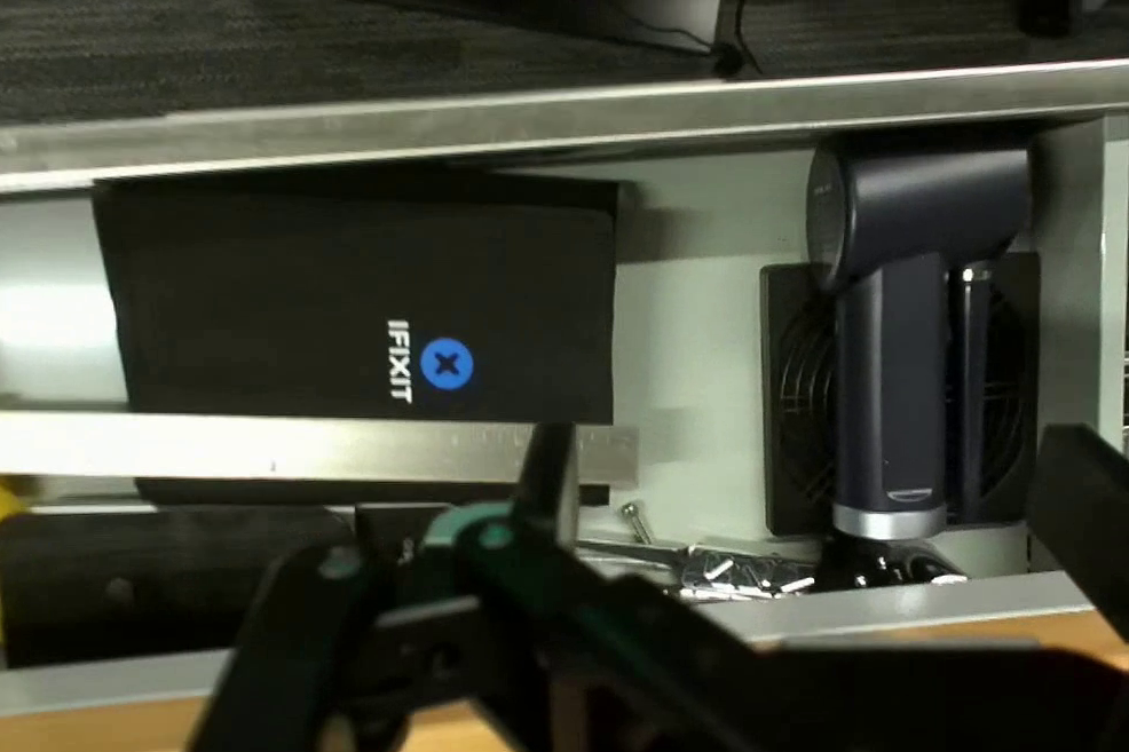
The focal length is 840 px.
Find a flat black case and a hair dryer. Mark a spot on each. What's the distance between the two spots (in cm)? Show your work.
Flat black case: pixel (265, 310), depth ≈ 33.0 cm
Hair dryer: pixel (892, 377), depth ≈ 34.1 cm
Gap across the image ≈ 25.1 cm
Depth gap = 34.1 − 33.0 = 1.1 cm
Straight-line distance = √(gap across the image² + depth gap²) = √(25.1² + 1.1²) = 25.1 cm
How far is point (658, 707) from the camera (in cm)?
8.0
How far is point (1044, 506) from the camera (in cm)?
15.7
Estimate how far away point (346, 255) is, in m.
0.328
